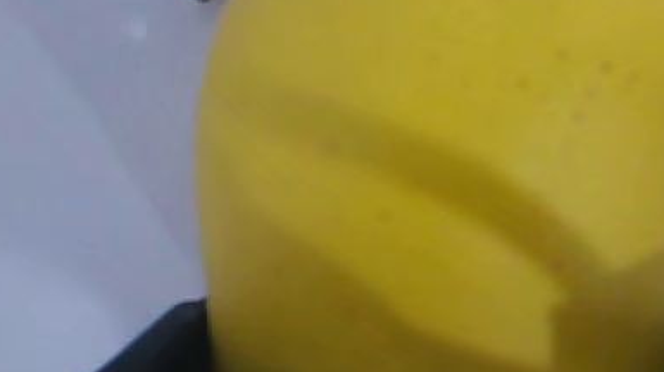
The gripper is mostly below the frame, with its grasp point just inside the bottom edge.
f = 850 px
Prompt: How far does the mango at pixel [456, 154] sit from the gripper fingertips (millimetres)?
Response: roughly 50 mm

